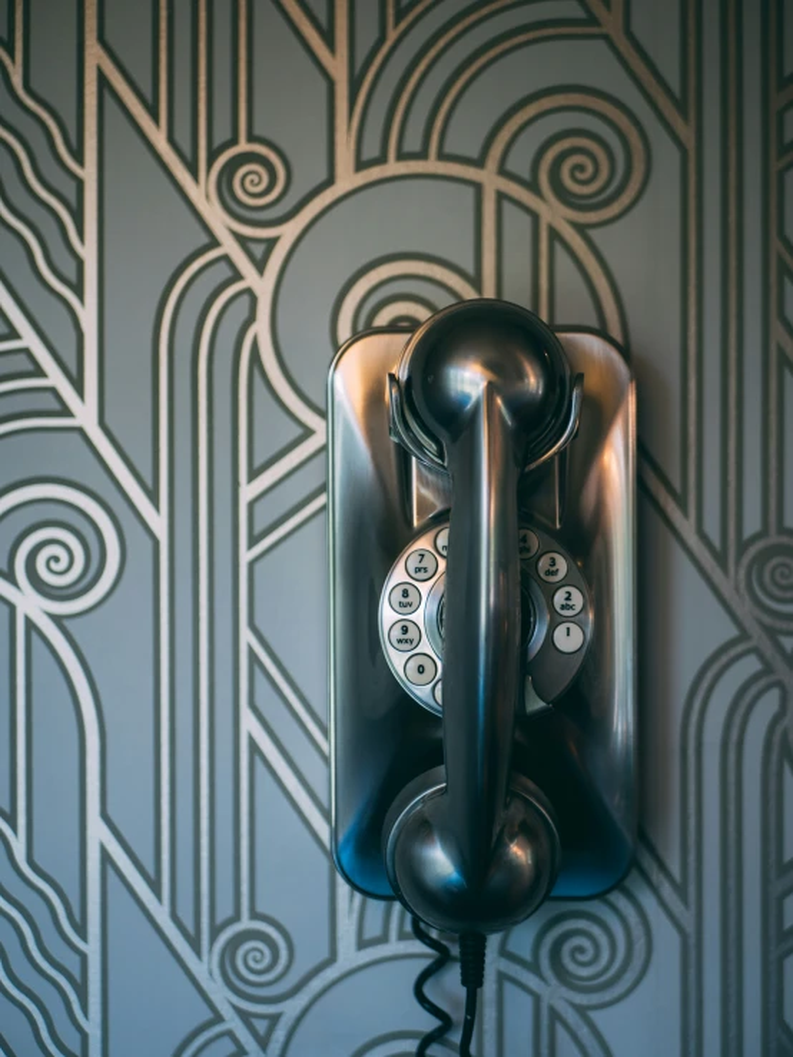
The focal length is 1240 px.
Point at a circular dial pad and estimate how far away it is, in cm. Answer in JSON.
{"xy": [540, 615], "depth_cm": 44.8}
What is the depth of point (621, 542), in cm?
45.9
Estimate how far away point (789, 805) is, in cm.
48.4
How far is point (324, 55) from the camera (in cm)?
48.6
